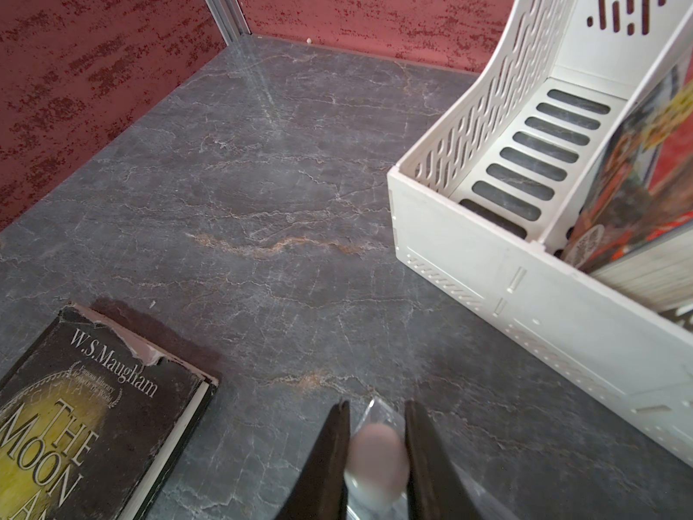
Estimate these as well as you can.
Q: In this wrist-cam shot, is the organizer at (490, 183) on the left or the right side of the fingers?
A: Right
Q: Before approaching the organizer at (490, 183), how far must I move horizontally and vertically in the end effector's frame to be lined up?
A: 3.9 in to the right / 1.0 in up
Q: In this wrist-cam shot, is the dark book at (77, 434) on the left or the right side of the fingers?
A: Left
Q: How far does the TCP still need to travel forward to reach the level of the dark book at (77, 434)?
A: 2.0 in
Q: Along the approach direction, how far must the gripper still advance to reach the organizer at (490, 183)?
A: 7.5 in
